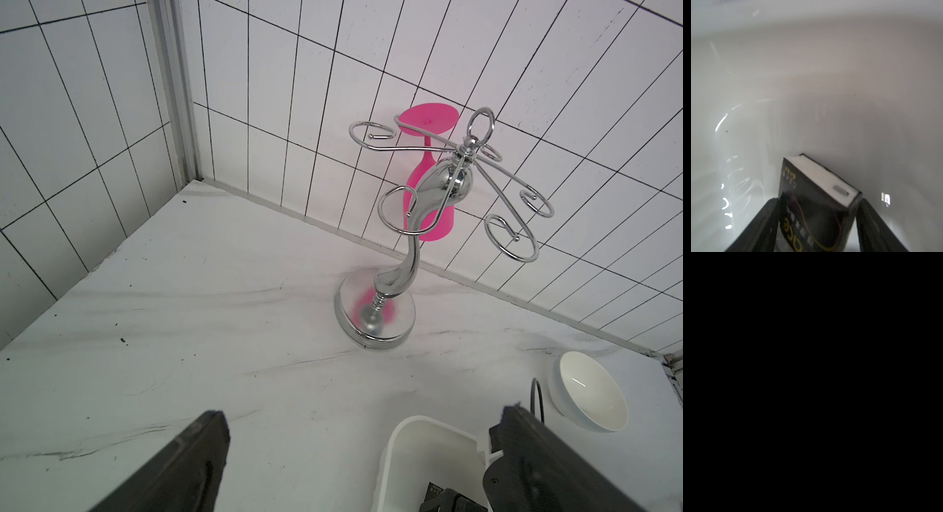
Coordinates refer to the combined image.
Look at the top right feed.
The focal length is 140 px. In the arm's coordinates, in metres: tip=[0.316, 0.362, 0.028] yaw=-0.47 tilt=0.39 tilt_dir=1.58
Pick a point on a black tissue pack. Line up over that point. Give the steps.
Black tissue pack: pixel (807, 183)
Where the gripper would land: (819, 206)
Offset right in the picture: about -0.004 m
Offset up in the picture: about 0.024 m
Picture right, in the arm's axes = (cos(yaw), sin(yaw)) = (cos(-0.47), sin(-0.47)) = (0.892, -0.453)
Picture up, in the arm's axes = (-sin(yaw), cos(yaw)) = (0.453, 0.892)
Move = offset right * picture right + offset up * picture up = -0.004 * (0.892, -0.453) + 0.024 * (0.453, 0.892) = (0.007, 0.023) m
Goal = tip + move = (0.316, 0.362) + (0.007, 0.023) = (0.323, 0.385) m
Distance to move = sqrt(0.007^2 + 0.023^2) = 0.024 m
Already lined up (within 0.02 m)? 0.024 >= 0.02, so no
